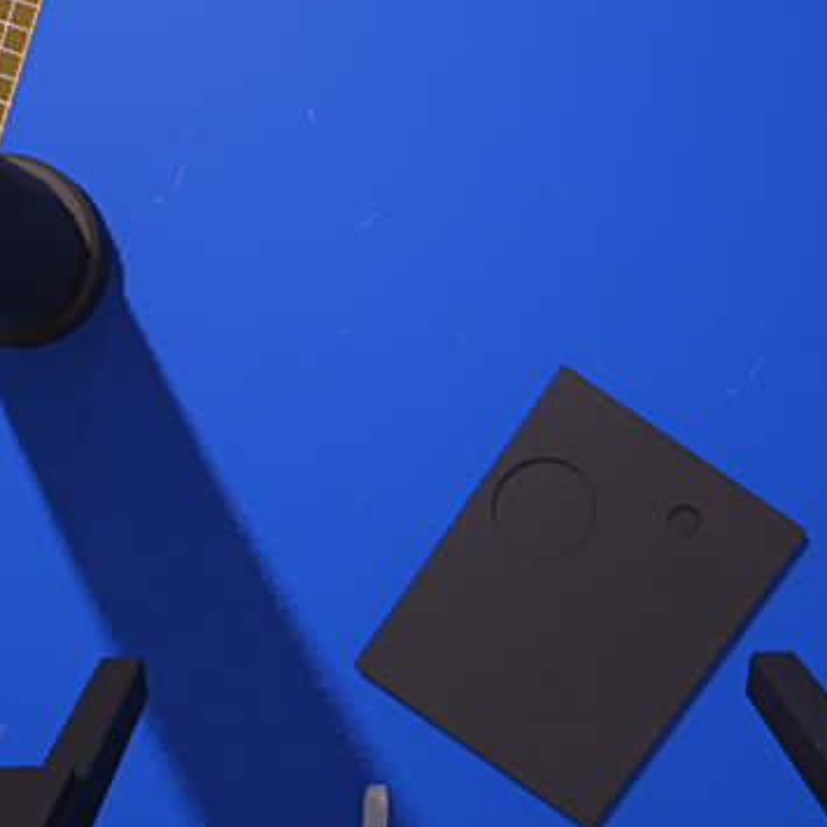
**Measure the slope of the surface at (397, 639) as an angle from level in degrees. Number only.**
0

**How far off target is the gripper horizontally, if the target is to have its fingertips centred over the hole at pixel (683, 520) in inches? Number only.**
4.7

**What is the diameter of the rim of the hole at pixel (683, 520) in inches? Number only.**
0.6

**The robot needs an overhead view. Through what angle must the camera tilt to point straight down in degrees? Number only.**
1

